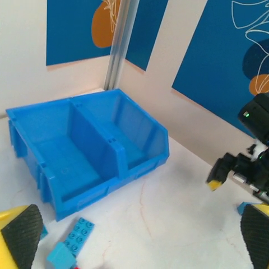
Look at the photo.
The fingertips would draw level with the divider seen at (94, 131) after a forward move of 37 centimeters.
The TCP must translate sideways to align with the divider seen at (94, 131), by 10 centimeters left.
